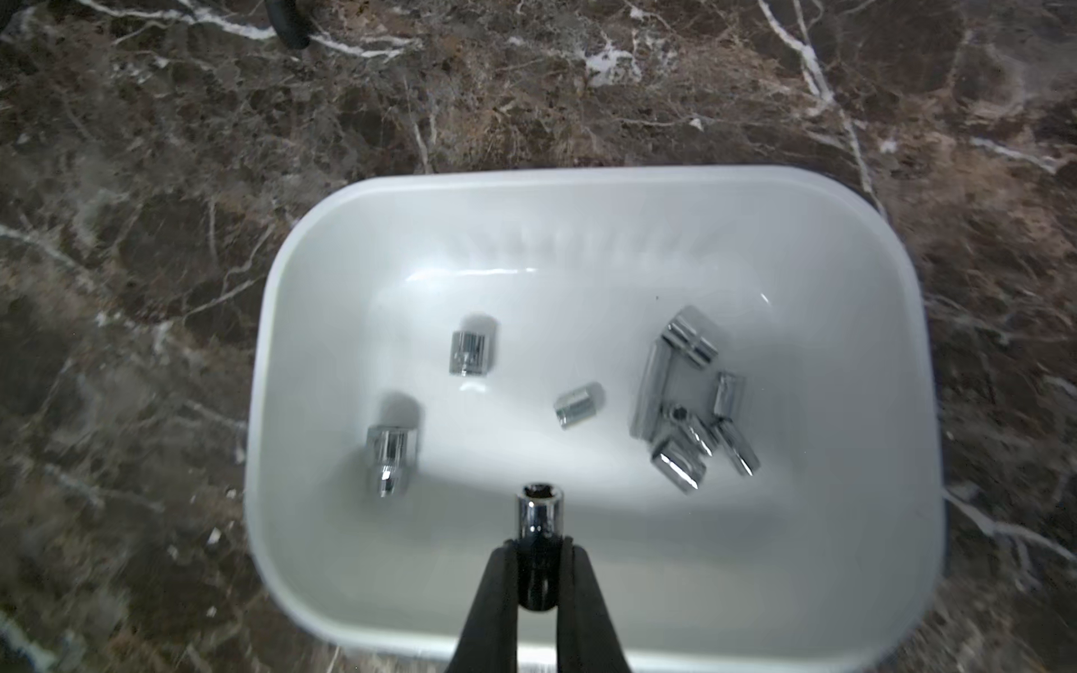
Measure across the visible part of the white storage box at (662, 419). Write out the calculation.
Real span ≈ 24.5 cm
Endpoints: (250, 419), (935, 419)
Span in the image = 935 − 250 = 685 px
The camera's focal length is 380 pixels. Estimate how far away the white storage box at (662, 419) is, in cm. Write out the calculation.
Distance from the camera = focal length × real span / span in the image = 380 × 24.5 / 685 = 13.6 cm
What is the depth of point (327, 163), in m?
0.231
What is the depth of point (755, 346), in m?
0.190
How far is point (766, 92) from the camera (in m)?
0.215
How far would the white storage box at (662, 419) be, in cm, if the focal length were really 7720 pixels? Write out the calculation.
Distance from the camera = focal length × real span / span in the image = 7720 × 24.5 / 685 = 276.1 cm
